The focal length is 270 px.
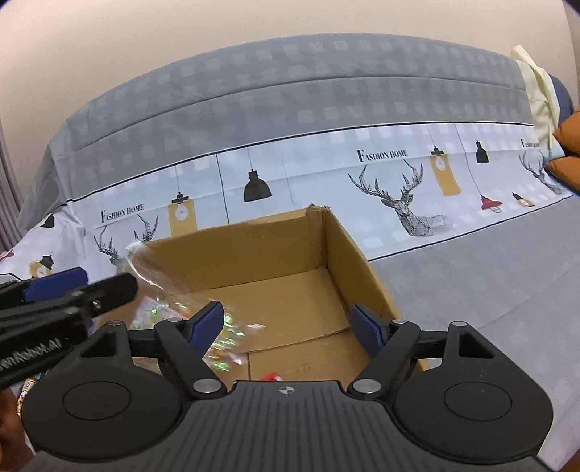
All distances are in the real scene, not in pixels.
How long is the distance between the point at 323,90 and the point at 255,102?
15.8 cm

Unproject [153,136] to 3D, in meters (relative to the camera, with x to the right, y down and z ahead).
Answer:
(-0.305, -0.243, 0.536)

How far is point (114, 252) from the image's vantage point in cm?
53.4

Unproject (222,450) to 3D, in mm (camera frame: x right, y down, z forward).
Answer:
(-11, 37, 37)

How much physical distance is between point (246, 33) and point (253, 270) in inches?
25.60

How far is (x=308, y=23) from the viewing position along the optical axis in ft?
1.919

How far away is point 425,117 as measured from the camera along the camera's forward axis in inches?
22.59

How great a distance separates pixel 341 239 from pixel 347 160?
312 millimetres

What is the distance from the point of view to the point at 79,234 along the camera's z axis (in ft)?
1.746

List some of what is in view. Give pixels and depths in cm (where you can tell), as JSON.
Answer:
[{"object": "grey patterned cloth", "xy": [489, 261], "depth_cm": 39.1}, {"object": "small red wrapper", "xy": [272, 377]}, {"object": "box", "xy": [348, 254], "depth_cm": 30.3}, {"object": "clear bag", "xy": [174, 298]}]

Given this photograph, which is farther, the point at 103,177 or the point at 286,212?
the point at 103,177

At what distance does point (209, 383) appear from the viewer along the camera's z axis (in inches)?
2.24

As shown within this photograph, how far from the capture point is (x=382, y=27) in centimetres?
59.1

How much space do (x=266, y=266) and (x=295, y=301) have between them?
7.1 centimetres

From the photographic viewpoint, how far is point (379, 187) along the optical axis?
568 millimetres

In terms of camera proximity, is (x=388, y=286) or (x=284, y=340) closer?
(x=284, y=340)

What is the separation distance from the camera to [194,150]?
0.552m

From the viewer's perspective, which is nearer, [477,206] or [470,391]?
[470,391]
